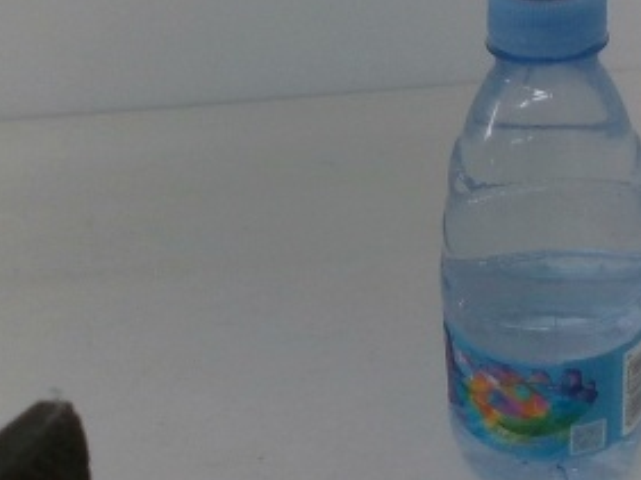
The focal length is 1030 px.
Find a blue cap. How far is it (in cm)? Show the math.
Position in the image: (546, 3)
Edge pixels: (489, 14), (605, 14)
Size in the image = 605 - 489 = 116 px
True size ≈ 2.8 cm
Distance from the camera = focal length · true size / size in the image = 1030 · 2.8 / 116 = 24.9 cm
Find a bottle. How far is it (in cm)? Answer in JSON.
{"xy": [546, 269], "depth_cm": 28.7}
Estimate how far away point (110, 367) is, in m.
0.42
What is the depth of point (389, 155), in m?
0.56
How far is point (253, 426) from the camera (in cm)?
38.0
